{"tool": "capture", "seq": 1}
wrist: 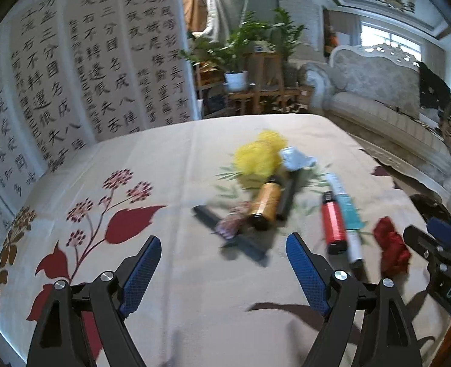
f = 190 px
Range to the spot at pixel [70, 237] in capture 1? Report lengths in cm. 18.1cm
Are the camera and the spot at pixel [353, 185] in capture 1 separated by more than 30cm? no
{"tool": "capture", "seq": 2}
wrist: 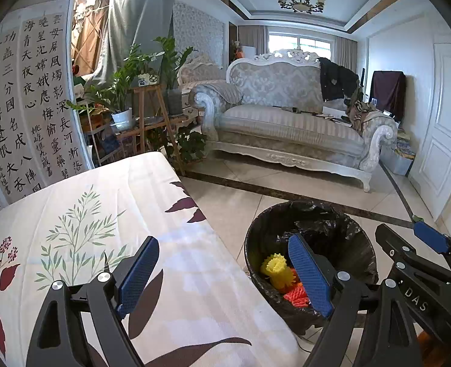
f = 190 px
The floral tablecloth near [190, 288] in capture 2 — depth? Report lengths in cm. 17.5cm
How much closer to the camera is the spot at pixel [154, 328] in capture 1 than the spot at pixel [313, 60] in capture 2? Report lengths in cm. 150.3cm
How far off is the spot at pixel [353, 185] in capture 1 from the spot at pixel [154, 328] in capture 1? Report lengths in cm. 28.8cm
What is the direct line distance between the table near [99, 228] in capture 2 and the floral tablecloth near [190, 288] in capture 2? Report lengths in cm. 18.1cm
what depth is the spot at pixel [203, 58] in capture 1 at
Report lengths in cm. 105.5cm
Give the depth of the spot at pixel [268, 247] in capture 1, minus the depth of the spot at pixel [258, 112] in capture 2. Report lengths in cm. -129.7cm
